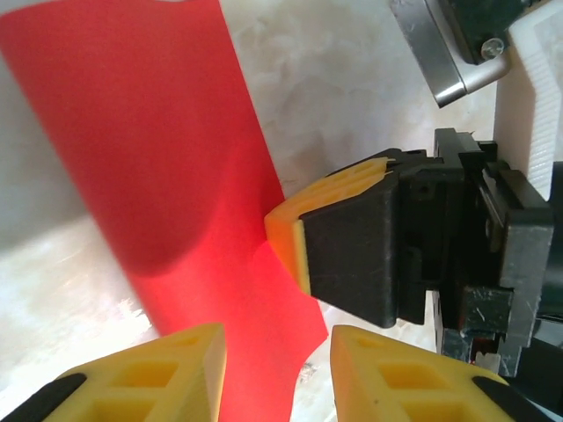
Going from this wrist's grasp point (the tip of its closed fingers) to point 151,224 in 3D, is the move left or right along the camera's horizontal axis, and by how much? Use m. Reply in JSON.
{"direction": "left", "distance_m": 0.049}

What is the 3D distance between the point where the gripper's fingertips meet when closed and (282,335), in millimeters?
102

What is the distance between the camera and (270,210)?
17.1 centimetres

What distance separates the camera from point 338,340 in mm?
83

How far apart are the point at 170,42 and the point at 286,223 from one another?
0.081 m

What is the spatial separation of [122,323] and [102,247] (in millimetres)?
34

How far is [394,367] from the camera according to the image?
0.070 meters

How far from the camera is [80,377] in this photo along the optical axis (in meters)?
0.062

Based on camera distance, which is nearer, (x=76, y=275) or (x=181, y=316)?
(x=76, y=275)

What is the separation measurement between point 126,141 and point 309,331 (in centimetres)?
14.4

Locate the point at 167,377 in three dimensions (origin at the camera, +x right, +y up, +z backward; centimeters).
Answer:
(-2.2, -3.4, -7.1)

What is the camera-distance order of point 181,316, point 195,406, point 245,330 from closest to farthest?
1. point 195,406
2. point 181,316
3. point 245,330

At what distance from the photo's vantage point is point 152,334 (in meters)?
0.149

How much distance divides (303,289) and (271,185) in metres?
0.056

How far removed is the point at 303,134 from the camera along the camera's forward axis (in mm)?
176

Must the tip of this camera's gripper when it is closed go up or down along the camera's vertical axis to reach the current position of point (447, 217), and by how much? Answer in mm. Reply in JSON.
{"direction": "up", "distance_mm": 33}

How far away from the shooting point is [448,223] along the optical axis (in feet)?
0.380

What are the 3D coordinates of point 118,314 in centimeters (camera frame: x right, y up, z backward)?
(-6.3, -4.0, -13.9)

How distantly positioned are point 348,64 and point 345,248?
0.112m

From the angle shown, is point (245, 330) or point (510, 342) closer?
point (510, 342)

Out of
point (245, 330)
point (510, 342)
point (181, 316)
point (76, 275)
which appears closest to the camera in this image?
point (510, 342)

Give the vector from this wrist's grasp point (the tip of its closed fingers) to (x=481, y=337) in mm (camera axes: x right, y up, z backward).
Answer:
(60, -2, -8)

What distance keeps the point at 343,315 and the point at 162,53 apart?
0.582 ft

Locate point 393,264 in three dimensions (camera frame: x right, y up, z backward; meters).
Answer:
(0.041, -0.018, -0.121)

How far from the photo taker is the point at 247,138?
0.157 m

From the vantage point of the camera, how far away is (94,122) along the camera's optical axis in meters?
0.117
